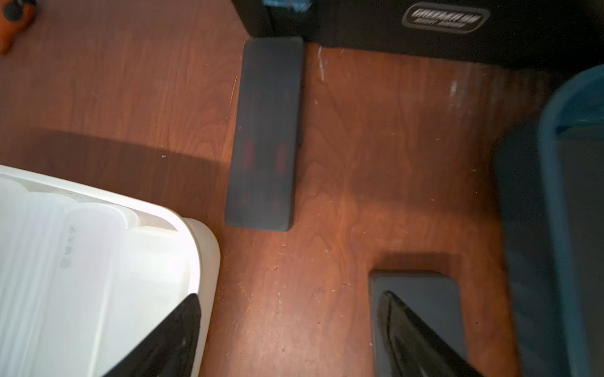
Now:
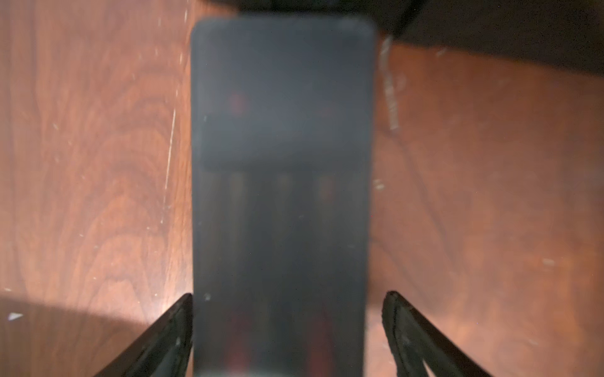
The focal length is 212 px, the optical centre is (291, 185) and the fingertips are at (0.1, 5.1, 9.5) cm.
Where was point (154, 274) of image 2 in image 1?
[220, 139]
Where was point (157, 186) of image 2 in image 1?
[226, 104]
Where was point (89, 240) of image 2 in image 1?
[197, 126]
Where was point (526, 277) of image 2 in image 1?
[383, 141]
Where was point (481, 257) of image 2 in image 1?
[361, 132]
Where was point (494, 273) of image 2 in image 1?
[367, 139]
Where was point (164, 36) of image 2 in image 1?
[235, 50]
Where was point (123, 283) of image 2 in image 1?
[207, 143]
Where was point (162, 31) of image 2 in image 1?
[235, 48]
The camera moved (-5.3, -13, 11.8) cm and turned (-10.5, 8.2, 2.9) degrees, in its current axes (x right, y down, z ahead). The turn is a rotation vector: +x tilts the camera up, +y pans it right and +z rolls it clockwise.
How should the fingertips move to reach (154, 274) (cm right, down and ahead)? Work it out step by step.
In image 1: (220, 139)
Lens distortion: small
Corrected for the turn = (220, 139) rotated by (10.5, -8.2, -2.9) degrees = (175, 97)
Disparity in y = 97 - 274 = -177 px
Pixels from centre = 97 - 185 = -88 px
Depth = (focal length · move down - pixels from centre · move ahead) / disparity = (212 · (-13) - (-88) · 11.8) / (-177) = (-2756 - (-1038.4)) / (-177) = -1717.6 / (-177) = 9.7 cm
Right of the camera ≈ -6.3 cm
Down from the camera ≈ 3.8 cm
From the fingertips = (right, down, depth) - fingertips = (-6.3, 3.8, 9.7) - (0.1, 5.1, 9.5) = (-6.4, -1.3, 0.2) cm
If I closed now, would that point be between the fingertips? no
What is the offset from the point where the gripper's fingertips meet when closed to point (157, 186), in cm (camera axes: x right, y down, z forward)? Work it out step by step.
In image 1: (226, 104)
Lens distortion: small, but non-square pixels can throw off triangulation
Depth ≈ 10.3 cm
Right of the camera = (x - centre x) · depth / focal length = (157 - 291) · 10.3 / 212 = -6.5 cm
Down from the camera = (y - centre y) · depth / focal length = (186 - 185) · 10.3 / 212 = 0.0 cm
From the fingertips = (right, down, depth) - fingertips = (-6.5, 0.0, 10.3) - (0.1, 5.1, 9.5) = (-6.6, -5.1, 0.8) cm
If I closed now, would that point be between the fingertips? no
